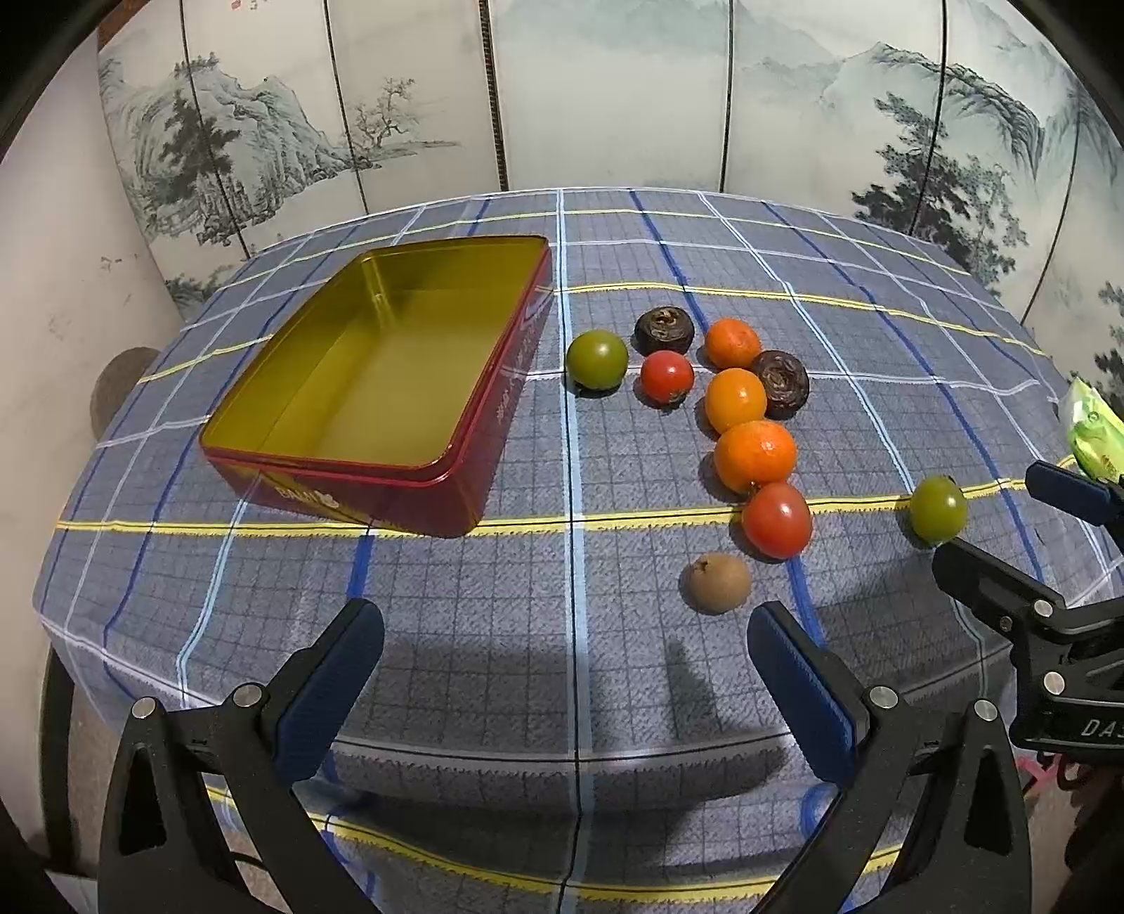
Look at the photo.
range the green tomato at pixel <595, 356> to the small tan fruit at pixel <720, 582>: 13.8 centimetres
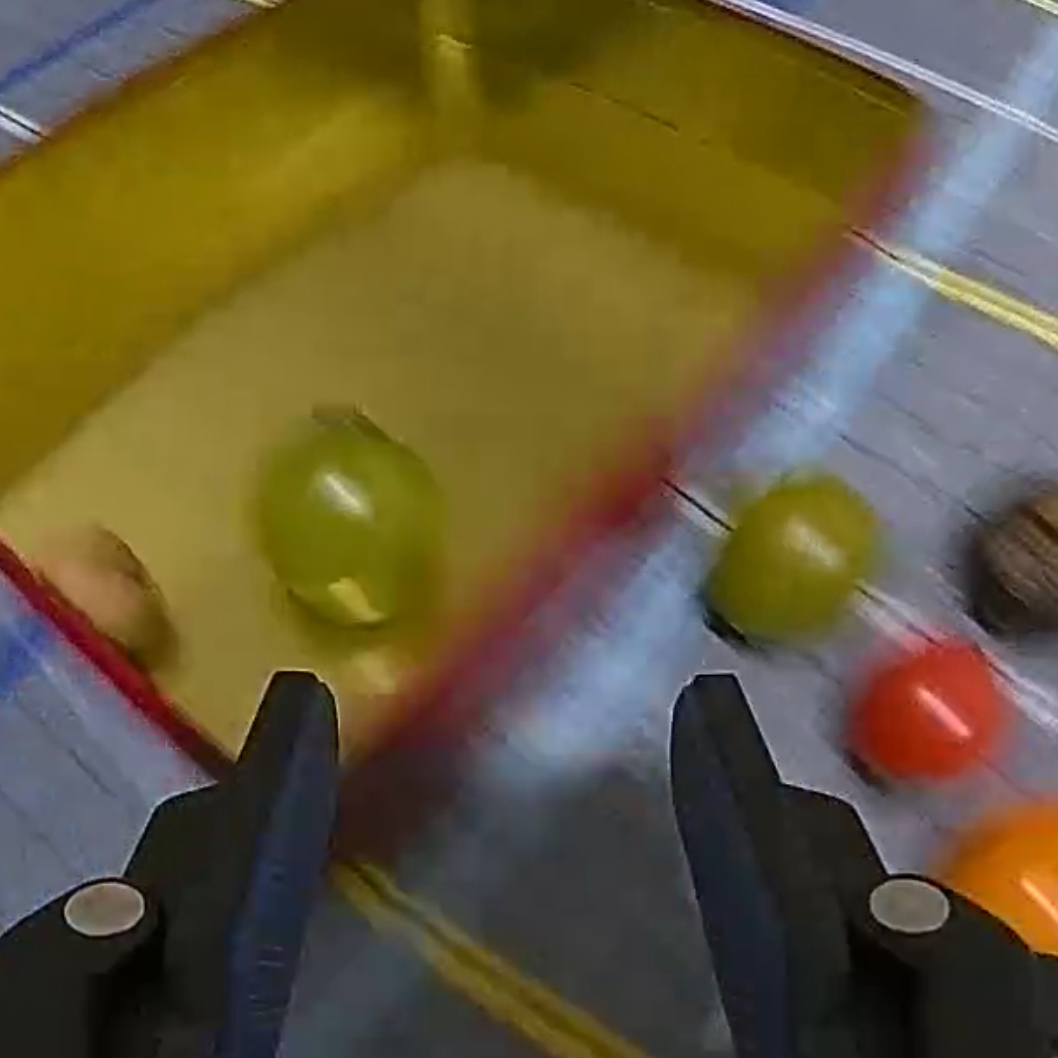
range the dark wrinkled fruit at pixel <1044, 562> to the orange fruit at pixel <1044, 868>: 7.1 centimetres
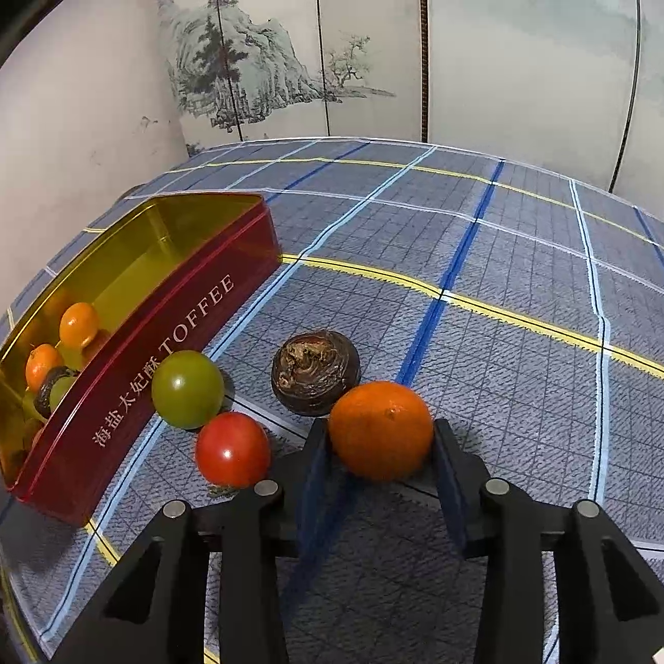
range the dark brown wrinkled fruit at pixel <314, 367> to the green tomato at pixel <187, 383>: 5.6 centimetres
